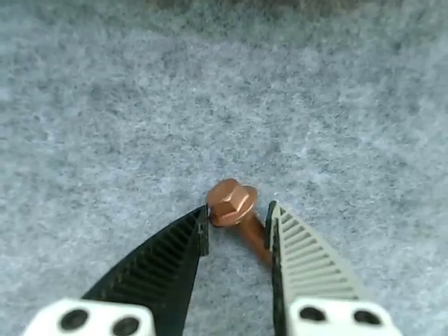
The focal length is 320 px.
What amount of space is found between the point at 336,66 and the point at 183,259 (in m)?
0.085

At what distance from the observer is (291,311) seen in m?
0.073

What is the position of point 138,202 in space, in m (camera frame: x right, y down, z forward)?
(-0.030, 0.015, 0.120)

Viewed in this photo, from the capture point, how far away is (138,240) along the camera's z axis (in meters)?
0.125

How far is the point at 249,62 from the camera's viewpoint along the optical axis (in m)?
0.110

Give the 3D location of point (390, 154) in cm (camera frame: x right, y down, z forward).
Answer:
(7.0, -0.4, 13.0)

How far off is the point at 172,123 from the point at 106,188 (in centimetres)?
3.4

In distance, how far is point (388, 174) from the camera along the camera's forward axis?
5.22 inches

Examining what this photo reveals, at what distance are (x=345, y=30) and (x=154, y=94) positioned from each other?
2.76 inches

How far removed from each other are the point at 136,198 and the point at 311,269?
66 mm

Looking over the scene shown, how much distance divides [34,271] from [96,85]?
0.076 m

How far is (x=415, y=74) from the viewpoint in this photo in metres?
0.120

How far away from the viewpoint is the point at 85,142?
0.362 ft

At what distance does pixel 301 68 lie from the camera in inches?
4.44

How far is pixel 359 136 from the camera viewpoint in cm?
12.5

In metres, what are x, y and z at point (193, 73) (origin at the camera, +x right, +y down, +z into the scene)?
(-0.009, -0.031, 0.108)

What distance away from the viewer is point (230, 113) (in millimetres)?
114

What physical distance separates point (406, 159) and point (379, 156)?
0.013 m
